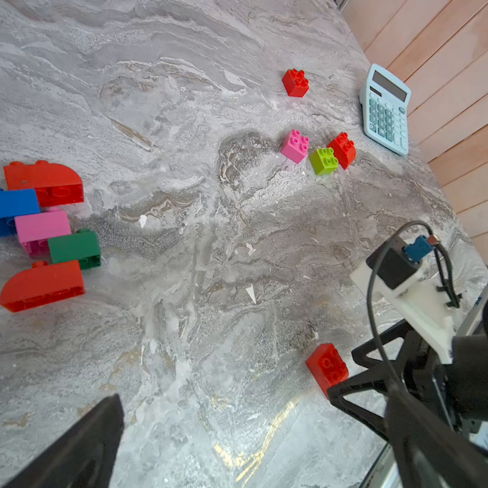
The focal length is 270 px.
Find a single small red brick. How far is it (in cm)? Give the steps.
Position in the image: (328, 368)
Edge pixels: (314, 377), (342, 360)
Apparent size = √((342 - 314)² + (377 - 360)²) = 33 px
Actual size ≈ 3.6 cm
Distance from the camera = focal length × actual size / apparent size = 270 × 3.6 / 33 = 29.5 cm
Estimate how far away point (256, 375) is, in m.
0.271
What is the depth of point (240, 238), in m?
0.313
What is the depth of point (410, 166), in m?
0.557
